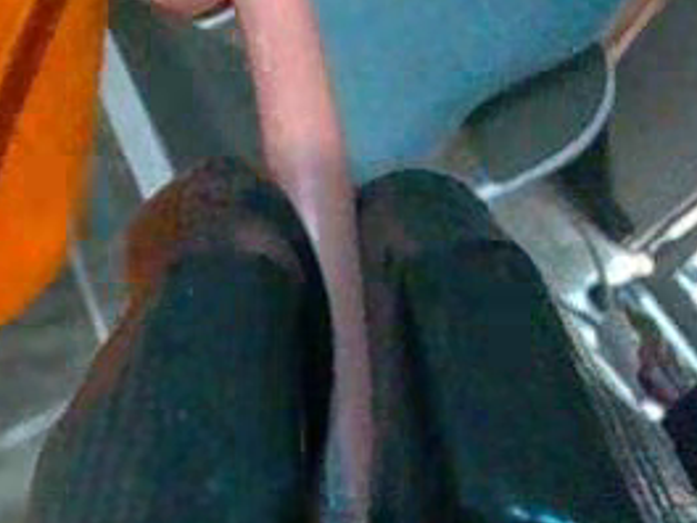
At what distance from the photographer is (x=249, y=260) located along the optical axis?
0.072 metres

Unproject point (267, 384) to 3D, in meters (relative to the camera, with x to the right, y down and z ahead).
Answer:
(-0.005, 0.007, 0.065)

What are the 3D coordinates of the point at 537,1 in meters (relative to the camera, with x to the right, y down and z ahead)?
(0.192, -0.269, 1.109)

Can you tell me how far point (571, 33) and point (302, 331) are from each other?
1.088 metres

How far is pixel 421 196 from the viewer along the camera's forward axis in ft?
0.290

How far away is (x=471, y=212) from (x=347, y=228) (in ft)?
0.033

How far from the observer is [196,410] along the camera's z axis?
0.061 metres

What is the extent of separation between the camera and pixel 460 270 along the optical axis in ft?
0.245

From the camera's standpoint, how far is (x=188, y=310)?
0.068 m

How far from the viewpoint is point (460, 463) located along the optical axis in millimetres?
62

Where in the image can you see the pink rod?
(297, 130)

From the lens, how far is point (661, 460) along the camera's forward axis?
6.7 centimetres

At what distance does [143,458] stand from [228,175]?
31mm

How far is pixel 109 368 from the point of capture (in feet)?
0.222
